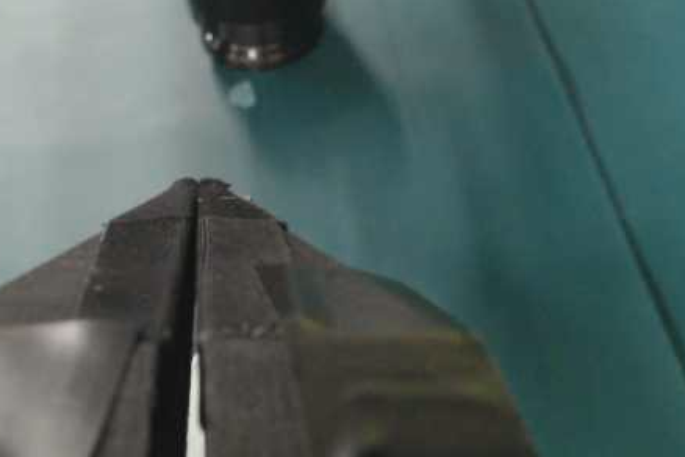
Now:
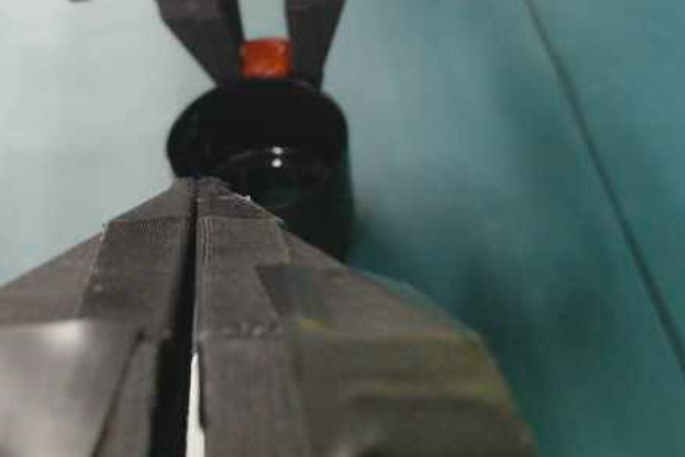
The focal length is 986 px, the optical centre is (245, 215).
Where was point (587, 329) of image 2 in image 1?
[587, 331]
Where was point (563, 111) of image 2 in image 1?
[564, 112]
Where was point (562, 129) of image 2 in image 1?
[562, 129]
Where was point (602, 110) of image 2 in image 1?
[603, 110]
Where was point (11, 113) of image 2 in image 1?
[10, 112]
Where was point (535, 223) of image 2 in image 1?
[535, 223]
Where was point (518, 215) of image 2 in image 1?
[518, 215]
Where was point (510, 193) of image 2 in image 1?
[510, 193]
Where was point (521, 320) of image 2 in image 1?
[521, 321]
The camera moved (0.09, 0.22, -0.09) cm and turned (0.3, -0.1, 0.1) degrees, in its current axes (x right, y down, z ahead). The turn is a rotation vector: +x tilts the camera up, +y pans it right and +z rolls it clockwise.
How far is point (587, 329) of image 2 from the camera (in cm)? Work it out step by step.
Same point in image 1: (587, 331)
Lens distortion: small
Corrected for the turn = (587, 331) rotated by (-0.3, 0.1, -0.1) degrees = (589, 336)
Parallax in y = 336 − 329 = 7 px, too small to triangulate
Depth ≈ 38.0 cm
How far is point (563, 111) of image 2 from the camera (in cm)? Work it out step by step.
Same point in image 1: (564, 112)
Lens distortion: small
Corrected for the turn = (564, 112) rotated by (-0.3, 0.1, -0.1) degrees = (566, 117)
Parallax in y = 117 − 111 = 6 px, too small to triangulate
Depth ≈ 45.9 cm
